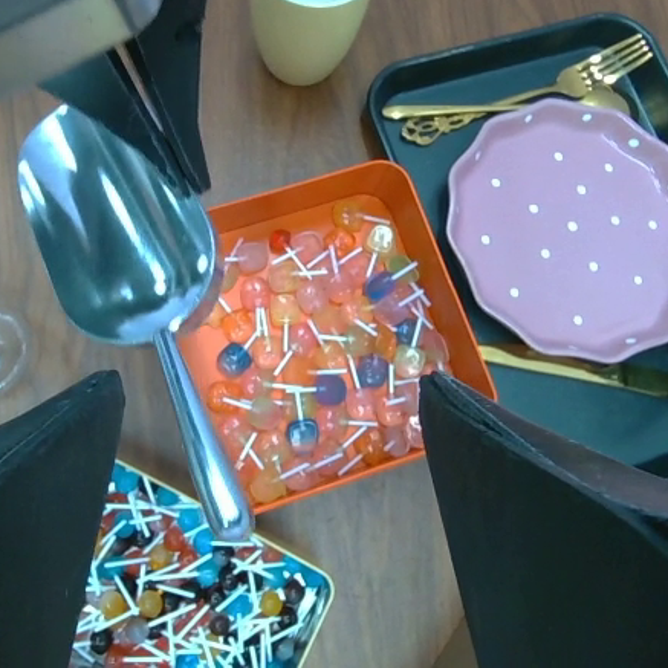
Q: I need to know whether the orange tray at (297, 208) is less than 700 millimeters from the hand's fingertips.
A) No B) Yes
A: B) Yes
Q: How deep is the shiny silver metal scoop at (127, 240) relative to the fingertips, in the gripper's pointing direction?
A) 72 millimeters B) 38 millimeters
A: A) 72 millimeters
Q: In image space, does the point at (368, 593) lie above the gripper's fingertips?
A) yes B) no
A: B) no
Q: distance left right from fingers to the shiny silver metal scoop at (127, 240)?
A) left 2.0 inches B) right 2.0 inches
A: A) left 2.0 inches
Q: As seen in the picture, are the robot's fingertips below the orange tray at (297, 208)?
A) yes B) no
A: A) yes
